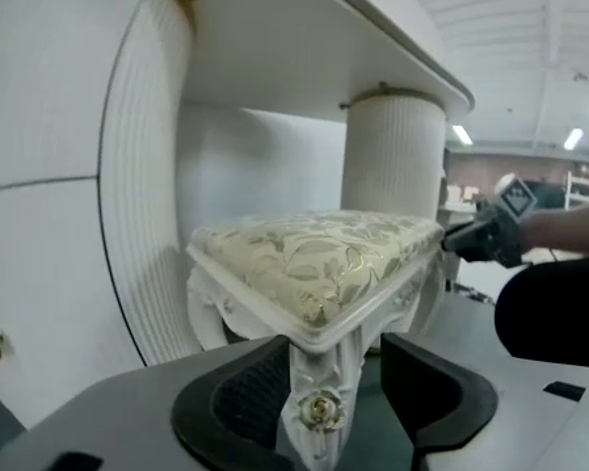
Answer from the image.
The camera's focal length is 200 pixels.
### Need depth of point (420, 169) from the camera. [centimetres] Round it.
Approximately 36 cm.

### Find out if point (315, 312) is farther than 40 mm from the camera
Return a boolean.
true

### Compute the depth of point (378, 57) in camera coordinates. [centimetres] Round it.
That's 25 cm.

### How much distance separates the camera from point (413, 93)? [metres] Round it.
Approximately 0.32 m.

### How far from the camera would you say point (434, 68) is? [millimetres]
233 mm or so.

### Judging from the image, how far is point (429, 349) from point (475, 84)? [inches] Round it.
That's roughly 163 in.

